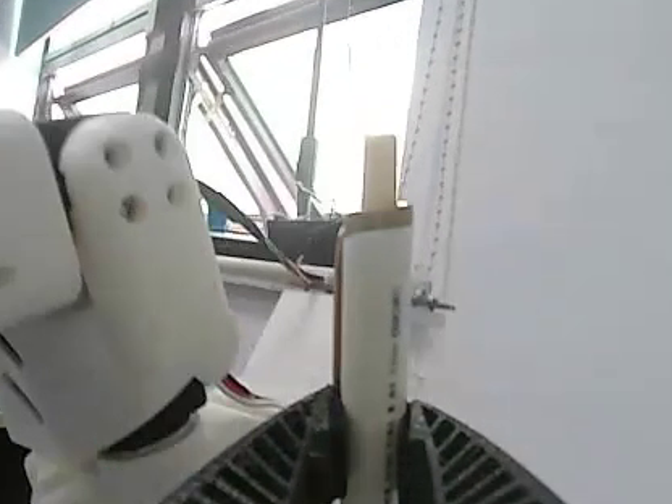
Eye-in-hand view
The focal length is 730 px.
- Tell me the distance from the viewpoint to the spot at x=336, y=67. Reply in plain English.
- 108.6 centimetres.
- Report the point-to-point distance between the spot at x=441, y=328 and the pencil at x=372, y=344. Reply in plain English.
- roughly 47.5 centimetres
- Okay, the spot at x=357, y=249 versus the spot at x=582, y=270: which one's closer to the camera? Reply in plain English.
- The spot at x=357, y=249, by the look of it.
- From the camera, how far is the pencil at x=372, y=344? Reply in plain English.
- Close to 12.0 centimetres.
